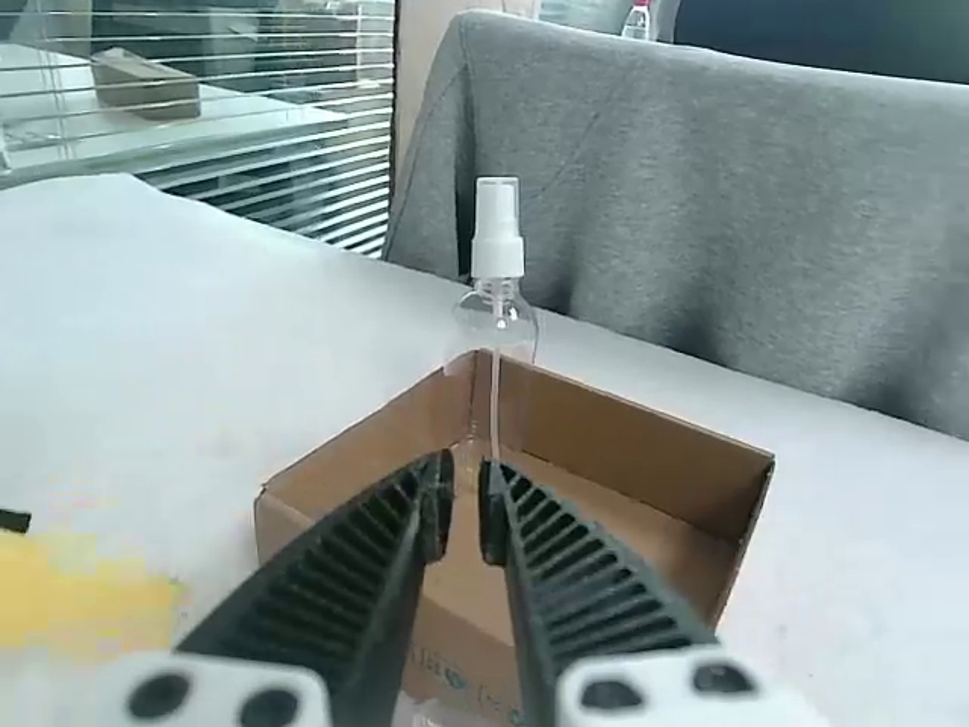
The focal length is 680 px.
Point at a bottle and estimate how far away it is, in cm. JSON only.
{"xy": [495, 318], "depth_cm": 30.2}
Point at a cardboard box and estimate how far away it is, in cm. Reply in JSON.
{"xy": [677, 491], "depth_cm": 32.4}
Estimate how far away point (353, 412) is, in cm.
38.7
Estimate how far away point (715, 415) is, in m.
0.428
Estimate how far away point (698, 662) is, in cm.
7.9
